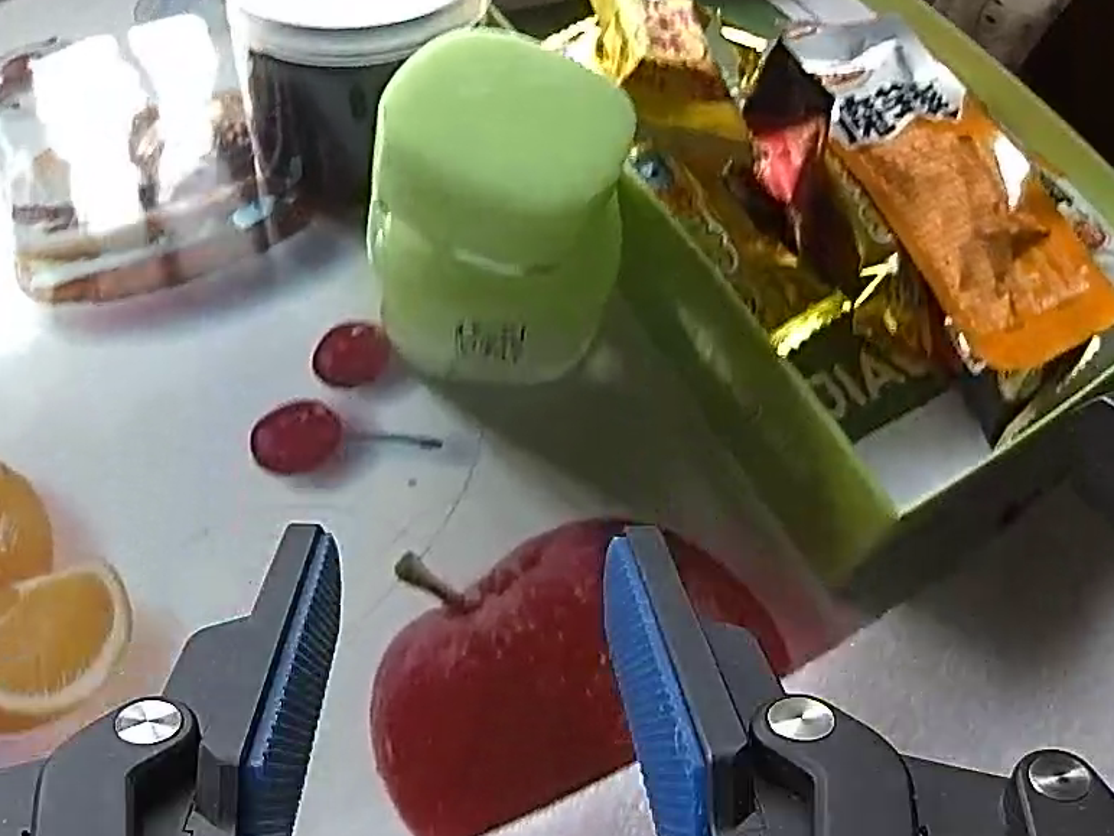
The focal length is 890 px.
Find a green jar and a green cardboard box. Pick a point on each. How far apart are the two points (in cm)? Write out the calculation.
Green jar: pixel (494, 225), depth: about 15.8 cm
Green cardboard box: pixel (761, 428), depth: about 17.8 cm
Offset in the image plane: about 6.9 cm
Depth offset = 17.8 - 15.8 = 2.0 cm
Distance = sqrt(offset in the image plane^2 + depth offset^2) = sqrt(6.9^2 + 2.0^2) = 7.2 cm
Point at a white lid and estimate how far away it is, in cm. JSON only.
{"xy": [357, 38], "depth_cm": 19.5}
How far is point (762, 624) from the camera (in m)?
0.167
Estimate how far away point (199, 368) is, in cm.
20.3
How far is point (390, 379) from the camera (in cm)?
20.3
